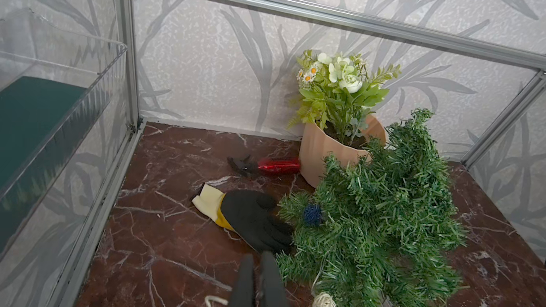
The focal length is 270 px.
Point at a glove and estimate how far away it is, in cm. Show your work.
Location: (239, 210)
Endpoints: (235, 232), (262, 192)
Apparent span = √((262 - 235)² + (232 - 192)²) = 48 px
Actual span ≈ 11.4 cm
Depth = focal length · actual span / apparent span = 270 · 11.4 / 48 = 64.1 cm
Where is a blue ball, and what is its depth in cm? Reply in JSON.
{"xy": [313, 213], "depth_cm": 44.9}
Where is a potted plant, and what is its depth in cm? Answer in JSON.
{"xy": [339, 91], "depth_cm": 58.5}
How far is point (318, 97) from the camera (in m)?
0.599
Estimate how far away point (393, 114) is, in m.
0.895
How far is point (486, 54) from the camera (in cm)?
75.2
